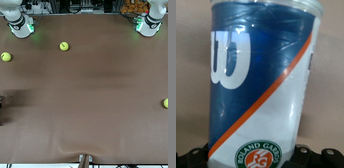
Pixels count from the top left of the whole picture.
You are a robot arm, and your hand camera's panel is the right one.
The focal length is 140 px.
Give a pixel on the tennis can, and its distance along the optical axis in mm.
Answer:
[259,87], 82 mm

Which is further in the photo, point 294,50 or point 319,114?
point 319,114

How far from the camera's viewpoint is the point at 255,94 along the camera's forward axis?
0.272ft

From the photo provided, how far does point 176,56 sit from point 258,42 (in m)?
0.12

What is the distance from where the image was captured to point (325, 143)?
0.535 ft

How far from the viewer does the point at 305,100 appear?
15.1 cm

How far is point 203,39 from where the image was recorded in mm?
141

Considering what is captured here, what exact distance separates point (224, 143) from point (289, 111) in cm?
4.9

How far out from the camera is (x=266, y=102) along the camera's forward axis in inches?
3.33

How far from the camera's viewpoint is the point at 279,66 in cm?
8.1

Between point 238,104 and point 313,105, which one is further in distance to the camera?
point 313,105

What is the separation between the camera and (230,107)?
87 millimetres

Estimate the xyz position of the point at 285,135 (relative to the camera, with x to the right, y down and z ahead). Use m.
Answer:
(0.018, 0.036, 0.094)

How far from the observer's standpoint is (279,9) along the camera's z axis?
74mm

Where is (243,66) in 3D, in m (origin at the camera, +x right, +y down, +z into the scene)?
(-0.010, -0.010, 0.081)

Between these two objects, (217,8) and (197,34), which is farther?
(197,34)

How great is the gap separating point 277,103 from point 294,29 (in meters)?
0.05

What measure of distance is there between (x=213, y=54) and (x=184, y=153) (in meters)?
0.16
